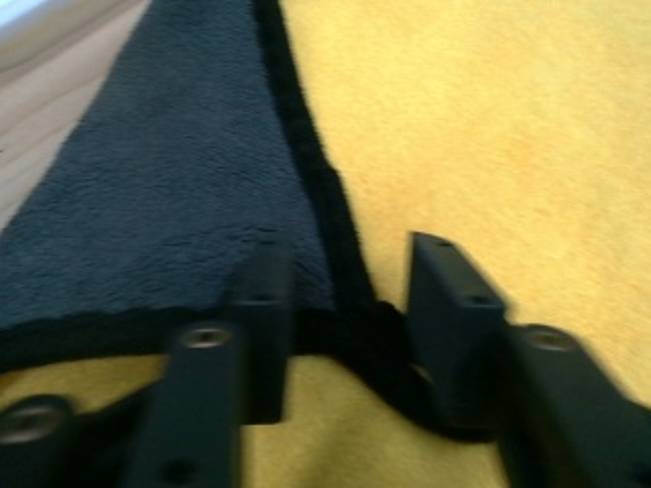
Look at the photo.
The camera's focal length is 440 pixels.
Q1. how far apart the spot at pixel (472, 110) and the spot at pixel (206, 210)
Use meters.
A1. 0.098 metres.

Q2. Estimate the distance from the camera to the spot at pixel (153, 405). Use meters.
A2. 0.054 metres.

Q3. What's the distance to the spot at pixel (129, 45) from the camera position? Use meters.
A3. 0.158 metres.

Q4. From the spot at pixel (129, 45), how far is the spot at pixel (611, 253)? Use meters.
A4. 0.174 metres.

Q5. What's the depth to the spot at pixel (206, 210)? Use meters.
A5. 0.108 metres.

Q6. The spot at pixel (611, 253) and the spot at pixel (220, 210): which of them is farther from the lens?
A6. The spot at pixel (611, 253).

